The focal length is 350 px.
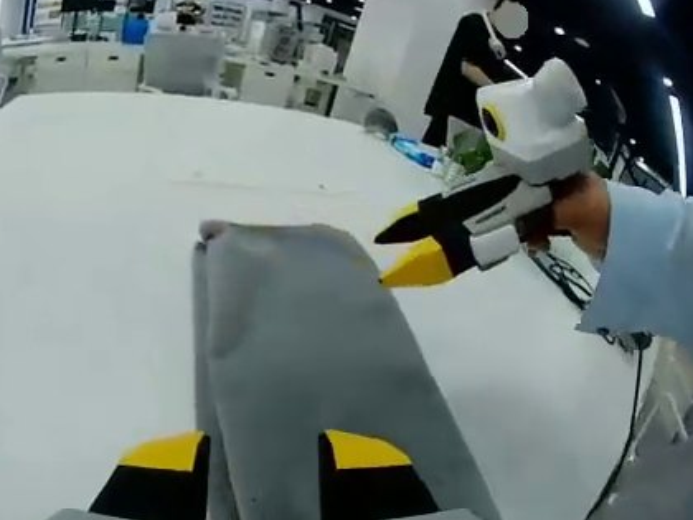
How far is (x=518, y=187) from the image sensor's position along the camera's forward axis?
223 millimetres

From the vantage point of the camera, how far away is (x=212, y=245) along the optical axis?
0.325m

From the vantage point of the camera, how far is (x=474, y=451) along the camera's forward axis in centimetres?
24.9

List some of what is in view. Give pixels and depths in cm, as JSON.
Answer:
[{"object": "white table", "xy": [10, 288], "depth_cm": 18.9}, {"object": "grey towel", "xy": [299, 370], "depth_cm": 24.3}]

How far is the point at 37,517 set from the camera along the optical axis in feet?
0.291

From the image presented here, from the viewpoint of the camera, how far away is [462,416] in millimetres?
277

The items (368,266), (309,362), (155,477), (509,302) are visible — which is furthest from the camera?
(509,302)

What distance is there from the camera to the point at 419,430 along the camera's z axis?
23.6 centimetres

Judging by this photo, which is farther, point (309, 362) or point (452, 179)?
point (452, 179)

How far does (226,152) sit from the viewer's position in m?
0.568

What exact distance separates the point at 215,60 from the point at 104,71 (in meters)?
0.818

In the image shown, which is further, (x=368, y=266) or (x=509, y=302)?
(x=509, y=302)

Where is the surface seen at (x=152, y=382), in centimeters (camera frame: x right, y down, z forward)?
(-12.6, 8.2, 19.6)

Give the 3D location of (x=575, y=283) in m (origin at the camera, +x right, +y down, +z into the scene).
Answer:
(0.576, 0.047, 0.735)

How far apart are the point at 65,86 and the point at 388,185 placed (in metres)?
2.527

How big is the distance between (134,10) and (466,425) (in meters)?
6.410

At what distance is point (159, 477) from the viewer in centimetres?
6.7

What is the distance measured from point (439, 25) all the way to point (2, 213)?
3.767 metres
